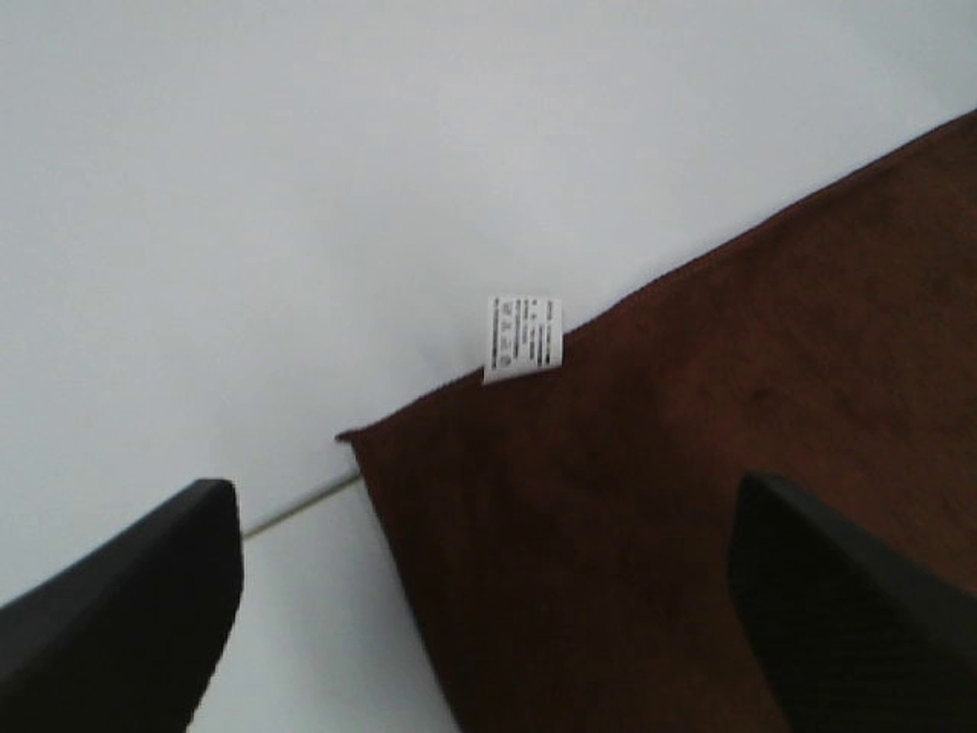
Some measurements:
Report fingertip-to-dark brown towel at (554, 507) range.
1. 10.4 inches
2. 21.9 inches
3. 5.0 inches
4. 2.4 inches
3

